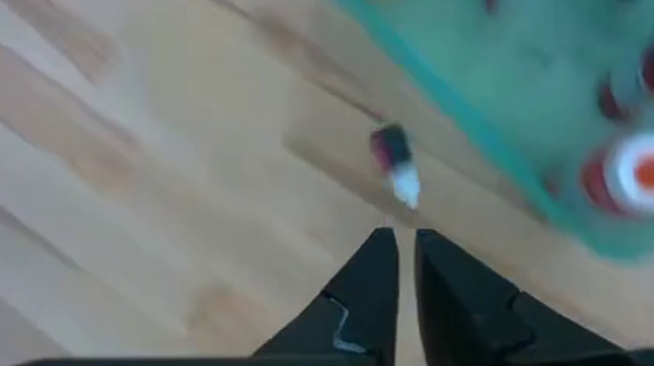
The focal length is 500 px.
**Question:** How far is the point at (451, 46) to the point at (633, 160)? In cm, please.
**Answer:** approx. 14.2 cm

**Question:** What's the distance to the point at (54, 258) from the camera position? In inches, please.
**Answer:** approx. 12.9 in

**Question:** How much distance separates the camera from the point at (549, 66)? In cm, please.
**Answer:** approx. 28.2 cm

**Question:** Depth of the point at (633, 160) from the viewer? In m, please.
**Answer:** approx. 0.179 m

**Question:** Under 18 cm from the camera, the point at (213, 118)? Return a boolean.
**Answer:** false

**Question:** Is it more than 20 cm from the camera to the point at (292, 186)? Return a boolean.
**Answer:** true

